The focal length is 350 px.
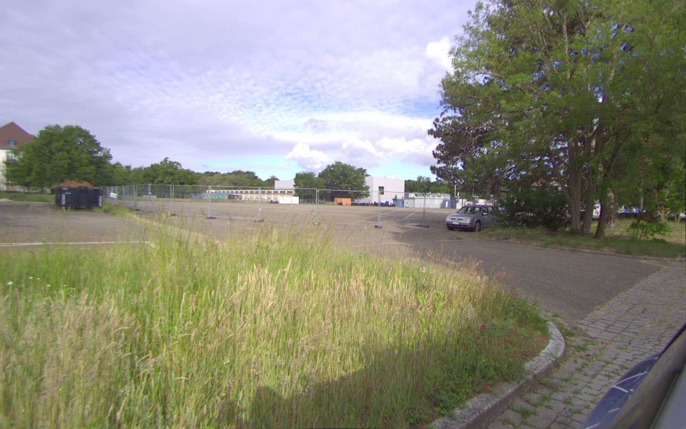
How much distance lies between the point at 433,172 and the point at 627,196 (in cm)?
1762

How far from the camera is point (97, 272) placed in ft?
14.8

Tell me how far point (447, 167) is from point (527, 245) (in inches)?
423

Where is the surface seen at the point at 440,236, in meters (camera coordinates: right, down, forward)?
(4.56, 1.14, 15.84)

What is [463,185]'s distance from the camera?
2403 cm

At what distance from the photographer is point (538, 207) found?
15.6 m

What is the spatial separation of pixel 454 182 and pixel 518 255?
45.8ft

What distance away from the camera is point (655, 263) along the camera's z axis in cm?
1023

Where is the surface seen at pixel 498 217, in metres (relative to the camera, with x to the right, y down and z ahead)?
(7.82, 0.34, 17.26)

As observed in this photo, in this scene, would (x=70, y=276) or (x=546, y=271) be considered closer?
(x=70, y=276)

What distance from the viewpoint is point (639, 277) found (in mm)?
7993

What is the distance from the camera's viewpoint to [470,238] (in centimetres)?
1543

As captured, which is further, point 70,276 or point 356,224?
point 356,224

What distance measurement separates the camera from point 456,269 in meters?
8.04

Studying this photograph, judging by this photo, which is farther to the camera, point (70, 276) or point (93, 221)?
point (93, 221)

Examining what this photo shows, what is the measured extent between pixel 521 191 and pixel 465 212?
13.0 ft

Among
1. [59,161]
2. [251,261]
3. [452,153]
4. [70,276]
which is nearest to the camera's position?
[70,276]

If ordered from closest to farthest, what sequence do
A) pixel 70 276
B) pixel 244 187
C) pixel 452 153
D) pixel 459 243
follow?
1. pixel 70 276
2. pixel 459 243
3. pixel 244 187
4. pixel 452 153

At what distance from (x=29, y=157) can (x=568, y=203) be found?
75.9 metres

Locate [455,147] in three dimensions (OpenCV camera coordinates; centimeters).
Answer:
(754, -391, 2290)

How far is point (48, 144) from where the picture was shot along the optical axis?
6123 cm

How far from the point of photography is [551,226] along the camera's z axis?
17.2 meters

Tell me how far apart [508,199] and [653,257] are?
19.1 ft
